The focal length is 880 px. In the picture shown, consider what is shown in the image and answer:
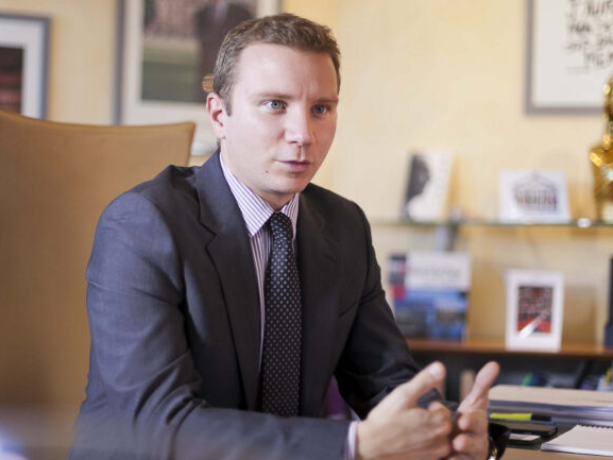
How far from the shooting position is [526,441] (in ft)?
4.20

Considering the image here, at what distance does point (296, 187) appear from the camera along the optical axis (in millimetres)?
1405

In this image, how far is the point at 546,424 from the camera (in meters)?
1.43

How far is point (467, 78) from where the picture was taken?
3.20 m

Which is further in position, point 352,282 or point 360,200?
point 360,200

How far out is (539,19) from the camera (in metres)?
3.14

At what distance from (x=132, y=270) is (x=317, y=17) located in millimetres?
2164

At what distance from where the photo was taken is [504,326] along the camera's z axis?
10.4 ft

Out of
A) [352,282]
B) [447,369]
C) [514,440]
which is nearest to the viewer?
[514,440]

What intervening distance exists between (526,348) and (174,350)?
1.90 meters

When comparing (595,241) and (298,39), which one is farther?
(595,241)

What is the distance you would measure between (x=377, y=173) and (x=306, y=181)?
1.89 meters

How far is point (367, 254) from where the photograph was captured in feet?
5.40

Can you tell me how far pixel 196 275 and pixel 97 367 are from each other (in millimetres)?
202

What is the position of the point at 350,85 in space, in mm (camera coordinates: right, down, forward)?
(164, -543, 3299)

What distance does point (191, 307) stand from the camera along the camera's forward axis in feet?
4.32

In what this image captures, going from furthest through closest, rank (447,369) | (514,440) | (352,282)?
(447,369)
(352,282)
(514,440)

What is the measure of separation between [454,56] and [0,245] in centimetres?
212

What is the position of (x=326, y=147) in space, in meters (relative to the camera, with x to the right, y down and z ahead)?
(0.03, -0.13, 1.42)

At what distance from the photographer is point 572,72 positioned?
312 cm

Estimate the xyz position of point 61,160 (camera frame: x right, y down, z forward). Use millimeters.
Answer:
(-463, -130, 1645)

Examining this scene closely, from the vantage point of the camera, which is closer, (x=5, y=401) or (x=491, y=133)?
(x=5, y=401)

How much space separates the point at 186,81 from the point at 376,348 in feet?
6.07
